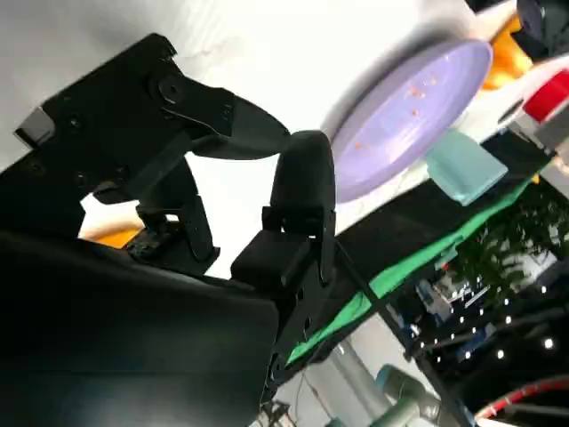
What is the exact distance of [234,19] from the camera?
173 mm

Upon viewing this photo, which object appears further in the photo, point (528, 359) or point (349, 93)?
point (528, 359)

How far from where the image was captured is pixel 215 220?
300 mm

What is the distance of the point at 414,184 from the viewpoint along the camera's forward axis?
0.66 metres

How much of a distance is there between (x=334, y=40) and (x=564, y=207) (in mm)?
4190

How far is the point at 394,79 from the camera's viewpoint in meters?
0.26

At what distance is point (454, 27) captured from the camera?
281 millimetres

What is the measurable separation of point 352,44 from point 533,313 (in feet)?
19.52

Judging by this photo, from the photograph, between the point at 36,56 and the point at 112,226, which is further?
the point at 112,226

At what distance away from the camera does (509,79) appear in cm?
35.4

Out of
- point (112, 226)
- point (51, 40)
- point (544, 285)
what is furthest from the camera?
point (544, 285)

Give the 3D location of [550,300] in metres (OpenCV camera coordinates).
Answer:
(3.671, 1.149, 4.757)

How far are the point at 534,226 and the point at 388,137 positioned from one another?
13.498 feet

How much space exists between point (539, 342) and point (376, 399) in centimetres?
441.6

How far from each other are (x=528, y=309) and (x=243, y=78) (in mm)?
6017

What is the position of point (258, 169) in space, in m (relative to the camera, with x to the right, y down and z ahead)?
(-0.021, -0.038, 0.278)

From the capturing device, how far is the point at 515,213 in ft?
12.05

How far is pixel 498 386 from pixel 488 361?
1.127 feet

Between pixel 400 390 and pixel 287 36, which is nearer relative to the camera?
pixel 287 36

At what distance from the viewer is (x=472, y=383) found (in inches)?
201.50

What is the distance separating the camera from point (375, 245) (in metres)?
0.95

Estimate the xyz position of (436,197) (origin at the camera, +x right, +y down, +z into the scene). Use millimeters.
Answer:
(424, -54, 973)

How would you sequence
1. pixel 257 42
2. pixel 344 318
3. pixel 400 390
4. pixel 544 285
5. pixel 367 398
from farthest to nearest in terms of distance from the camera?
pixel 544 285 > pixel 367 398 > pixel 400 390 > pixel 344 318 > pixel 257 42
